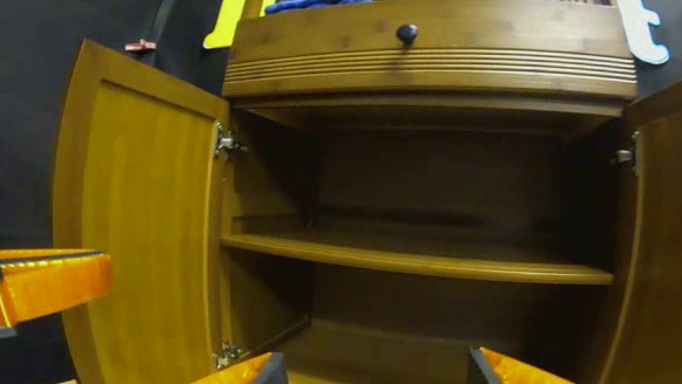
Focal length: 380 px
Operator: Which is closer: pixel <448, 262>, pixel <98, 162>? Reply in plain English.
Robot: Depth-wise, of pixel <448, 262> and pixel <98, 162>, the nearer is pixel <98, 162>.
Operator: Out of the shoe cabinet at pixel <429, 61> and pixel <296, 131>, which is closer in? Reply in plain English.
Robot: Between the shoe cabinet at pixel <429, 61> and pixel <296, 131>, the one that comes first in depth is the shoe cabinet at pixel <429, 61>.
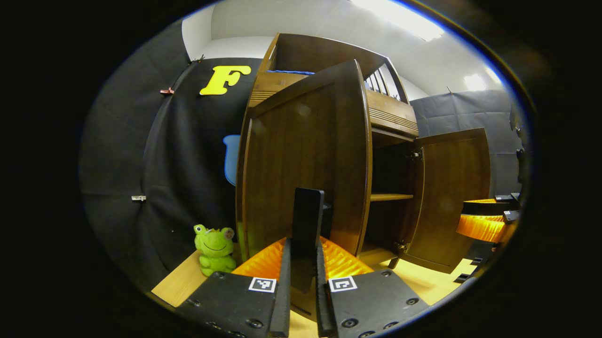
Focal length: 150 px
Operator: Which is closer: pixel <336, 216>, the dark upright handle at pixel <308, 220>? Reply in plain English.
Robot: Depth-wise, of pixel <336, 216> and the dark upright handle at pixel <308, 220>, the nearer is the dark upright handle at pixel <308, 220>.
Operator: Out of the shoe cabinet at pixel <390, 117> and pixel <218, 168>, which is closer in? Reply in plain English.
Robot: Between the shoe cabinet at pixel <390, 117> and pixel <218, 168>, the one that comes first in depth is the shoe cabinet at pixel <390, 117>.
